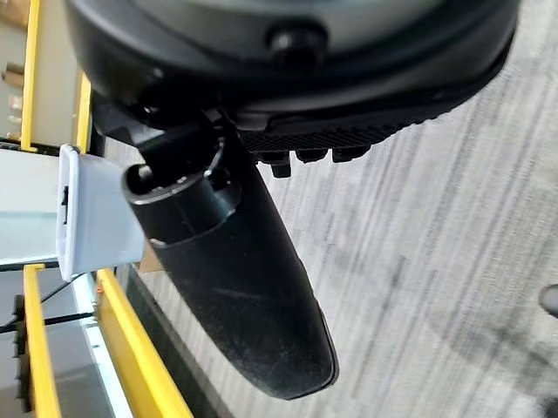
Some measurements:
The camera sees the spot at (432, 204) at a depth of 21.1 in.
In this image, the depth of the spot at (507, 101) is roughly 17.9 in.
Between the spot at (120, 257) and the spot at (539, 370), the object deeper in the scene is the spot at (120, 257).
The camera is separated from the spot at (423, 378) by 21.4 in.
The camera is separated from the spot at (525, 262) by 17.3 in.
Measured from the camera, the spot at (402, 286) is 22.8 in away.
